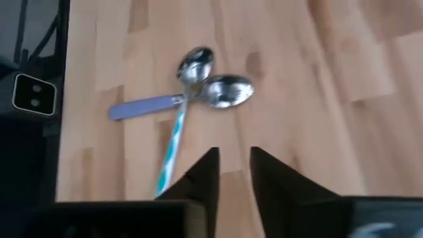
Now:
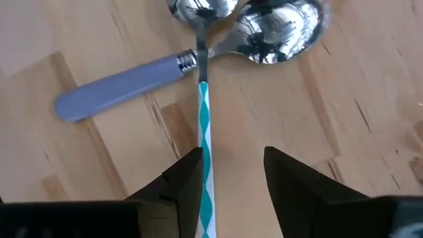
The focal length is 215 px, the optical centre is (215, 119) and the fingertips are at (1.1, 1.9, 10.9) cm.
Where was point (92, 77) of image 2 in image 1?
[132, 99]
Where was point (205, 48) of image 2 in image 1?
[188, 94]
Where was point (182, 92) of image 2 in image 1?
[172, 115]
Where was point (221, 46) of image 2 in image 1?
[195, 94]
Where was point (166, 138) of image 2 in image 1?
[156, 138]
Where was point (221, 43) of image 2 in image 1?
[196, 93]
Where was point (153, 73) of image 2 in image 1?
[160, 101]
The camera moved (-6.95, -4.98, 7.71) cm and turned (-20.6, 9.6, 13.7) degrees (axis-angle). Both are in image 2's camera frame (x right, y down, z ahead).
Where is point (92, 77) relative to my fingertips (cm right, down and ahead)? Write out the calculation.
Match in image 1: (132, 99)
Lens distortion: small
With the camera's turn undone = (132, 99) rotated by (20.6, -9.6, -13.7) degrees = (64, 40)
Shift in y = 40 - 77 = -37 px
Pixels from centre = 40 - 119 = -79 px
Depth = (focal length * move down - pixels from centre * move ahead) / shift = (215 * (-4.98) - (-79) * 7.71) / (-37) = (-1070.7 - (-609.09)) / (-37) = -461.61 / (-37) = 12.5 cm
Right of the camera = (x - centre x) * depth / focal length = (92 - 215) * 12.5 / 215 = -7.2 cm
Down from the camera = (y - centre y) * depth / focal length = (77 - 119) * 12.5 / 215 = -2.4 cm
Offset = (right, down, depth) - fingertips = (-7.2, -2.4, 12.5) - (1.1, 1.9, 10.9) = (-8.3, -4.3, 1.6) cm
Between the fingers? no
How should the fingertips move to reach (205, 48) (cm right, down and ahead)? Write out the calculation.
Match in image 1: (188, 94)
Lens distortion: small
With the camera's turn undone = (188, 94) rotated by (20.6, -9.6, -13.7) degrees = (129, 20)
Shift in x = 129 - 205 = -76 px
Pixels from centre = 129 - 215 = -86 px
Depth = (focal length * move right - pixels from centre * move ahead) / shift = (215 * (-6.95) - (-86) * 7.71) / (-76) = (-1494.25 - (-663.06)) / (-76) = -831.19 / (-76) = 10.9 cm
Right of the camera = (x - centre x) * depth / focal length = (205 - 215) * 10.9 / 215 = -0.5 cm
Down from the camera = (y - centre y) * depth / focal length = (48 - 119) * 10.9 / 215 = -3.6 cm
Offset = (right, down, depth) - fingertips = (-0.5, -3.6, 10.9) - (1.1, 1.9, 10.9) = (-1.6, -5.5, 0.0) cm
Between the fingers? no
